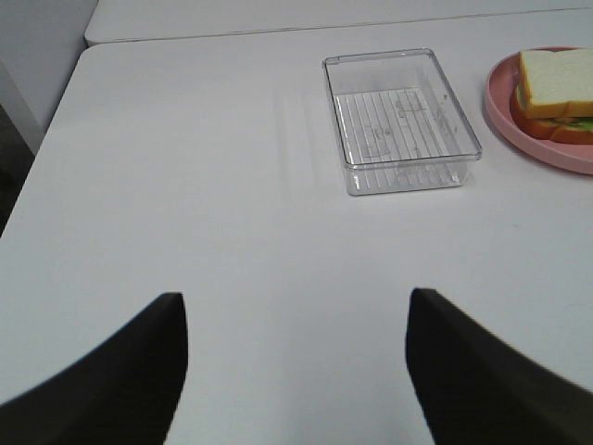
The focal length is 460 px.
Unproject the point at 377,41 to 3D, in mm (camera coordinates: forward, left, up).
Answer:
(667, -120, 233)

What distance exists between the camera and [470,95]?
576 millimetres

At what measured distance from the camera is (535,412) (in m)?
0.066

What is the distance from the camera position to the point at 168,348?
0.103 meters

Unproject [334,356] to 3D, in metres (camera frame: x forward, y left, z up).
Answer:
(0.364, -0.032, -0.122)

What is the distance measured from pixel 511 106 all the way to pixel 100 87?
52.0cm

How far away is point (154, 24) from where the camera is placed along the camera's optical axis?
2.375 feet

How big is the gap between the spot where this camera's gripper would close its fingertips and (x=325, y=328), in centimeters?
27.0

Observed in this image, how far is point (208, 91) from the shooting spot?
0.603 meters

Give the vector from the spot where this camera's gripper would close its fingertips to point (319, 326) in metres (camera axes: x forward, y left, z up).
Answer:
(0.260, -0.020, -0.072)

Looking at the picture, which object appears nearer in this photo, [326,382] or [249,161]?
[326,382]

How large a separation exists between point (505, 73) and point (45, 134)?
0.580 m

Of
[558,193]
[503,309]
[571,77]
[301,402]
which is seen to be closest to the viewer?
[301,402]

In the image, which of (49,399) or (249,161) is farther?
(249,161)

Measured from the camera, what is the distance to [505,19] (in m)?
0.691

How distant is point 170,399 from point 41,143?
576 millimetres

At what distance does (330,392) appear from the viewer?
346 mm

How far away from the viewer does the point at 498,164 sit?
19.57 inches

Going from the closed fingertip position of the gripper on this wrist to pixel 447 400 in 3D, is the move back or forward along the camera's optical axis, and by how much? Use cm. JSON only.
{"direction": "back", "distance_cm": 2.5}

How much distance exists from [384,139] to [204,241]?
0.237 metres

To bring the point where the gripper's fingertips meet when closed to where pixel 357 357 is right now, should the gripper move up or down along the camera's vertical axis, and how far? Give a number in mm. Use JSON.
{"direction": "down", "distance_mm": 91}

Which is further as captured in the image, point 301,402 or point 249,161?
point 249,161

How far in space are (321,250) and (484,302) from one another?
0.147m

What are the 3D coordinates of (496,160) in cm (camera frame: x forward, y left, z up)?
(50.0, -21.9, 4.5)

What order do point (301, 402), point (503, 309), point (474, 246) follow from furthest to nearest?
point (474, 246)
point (503, 309)
point (301, 402)

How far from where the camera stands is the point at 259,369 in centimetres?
35.9

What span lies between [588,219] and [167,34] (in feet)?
1.988
